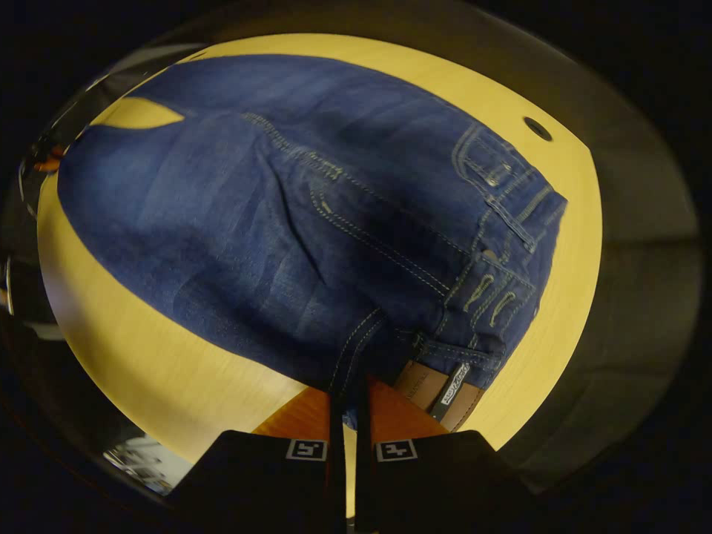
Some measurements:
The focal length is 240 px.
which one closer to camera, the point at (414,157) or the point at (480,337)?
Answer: the point at (480,337)
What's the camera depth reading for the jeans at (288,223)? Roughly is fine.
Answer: 6 inches
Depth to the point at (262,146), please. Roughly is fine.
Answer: 6 inches
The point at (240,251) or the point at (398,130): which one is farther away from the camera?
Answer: the point at (398,130)
